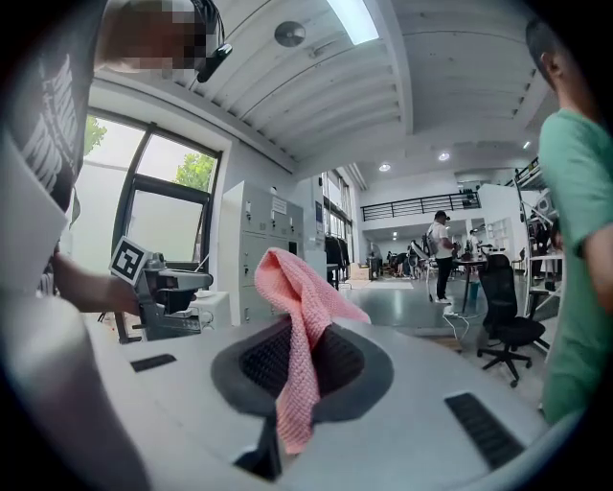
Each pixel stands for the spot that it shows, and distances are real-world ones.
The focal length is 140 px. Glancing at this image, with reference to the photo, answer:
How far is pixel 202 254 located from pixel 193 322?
1.14 meters

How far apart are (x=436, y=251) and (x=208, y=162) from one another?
366.9 centimetres

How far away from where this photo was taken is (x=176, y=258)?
1299mm

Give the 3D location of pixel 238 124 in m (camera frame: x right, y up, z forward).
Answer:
(-0.835, 1.455, 1.373)

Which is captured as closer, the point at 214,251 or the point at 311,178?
the point at 214,251

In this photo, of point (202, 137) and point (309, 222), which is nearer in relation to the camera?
point (202, 137)

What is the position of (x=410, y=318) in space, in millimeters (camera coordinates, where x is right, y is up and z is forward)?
(1422, -1035, 1593)

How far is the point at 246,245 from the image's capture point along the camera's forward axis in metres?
1.12

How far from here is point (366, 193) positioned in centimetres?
660.5

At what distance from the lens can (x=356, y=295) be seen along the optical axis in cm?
309.8

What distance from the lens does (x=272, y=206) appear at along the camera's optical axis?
140.1cm

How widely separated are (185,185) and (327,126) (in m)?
1.90

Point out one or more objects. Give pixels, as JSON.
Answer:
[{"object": "cloth", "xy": [300, 315]}]

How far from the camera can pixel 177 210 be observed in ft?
4.15

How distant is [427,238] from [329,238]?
2045 mm

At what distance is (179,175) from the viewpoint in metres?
1.24

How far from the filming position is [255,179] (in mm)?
1774

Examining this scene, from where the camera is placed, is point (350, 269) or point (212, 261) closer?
point (212, 261)
